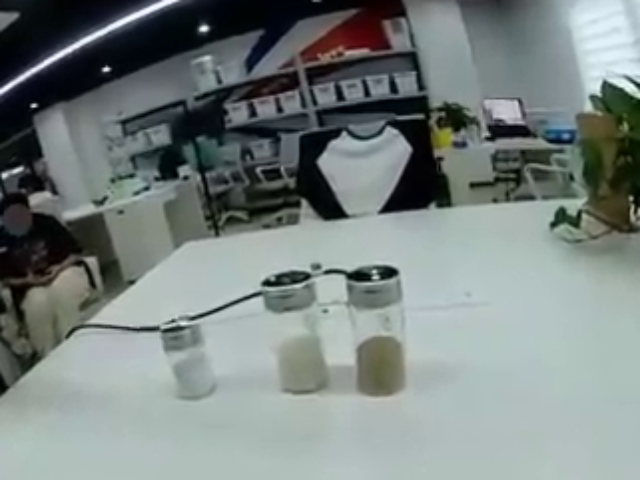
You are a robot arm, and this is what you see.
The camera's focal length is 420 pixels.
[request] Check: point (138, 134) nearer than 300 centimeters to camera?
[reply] no
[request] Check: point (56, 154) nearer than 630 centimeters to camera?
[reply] yes
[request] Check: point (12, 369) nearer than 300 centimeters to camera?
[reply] yes
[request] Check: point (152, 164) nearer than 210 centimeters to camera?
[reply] no
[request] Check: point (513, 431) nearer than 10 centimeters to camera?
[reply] no
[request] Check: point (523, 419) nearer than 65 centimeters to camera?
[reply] yes
